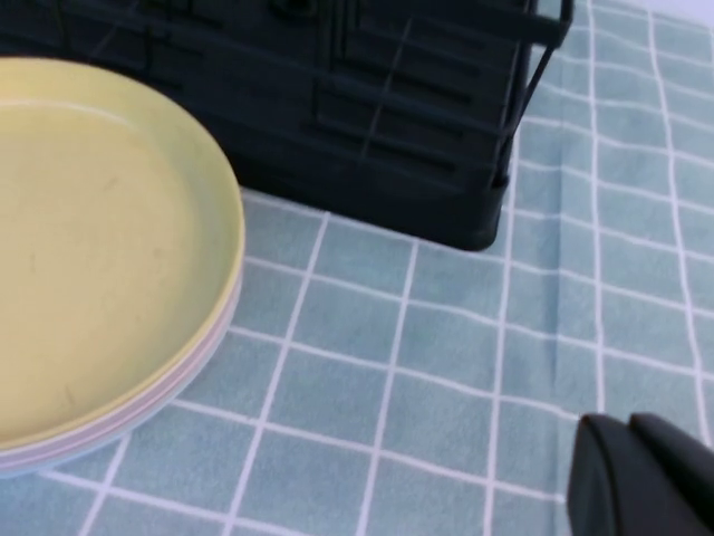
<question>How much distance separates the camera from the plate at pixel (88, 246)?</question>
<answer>About 11.5 inches.</answer>
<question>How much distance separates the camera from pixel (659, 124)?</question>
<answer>About 17.2 inches.</answer>
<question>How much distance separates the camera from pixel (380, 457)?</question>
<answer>About 10.8 inches.</answer>
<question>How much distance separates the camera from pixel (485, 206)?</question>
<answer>About 12.9 inches.</answer>
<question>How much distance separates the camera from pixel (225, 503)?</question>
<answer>About 10.0 inches.</answer>
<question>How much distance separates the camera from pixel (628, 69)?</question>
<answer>About 18.5 inches.</answer>
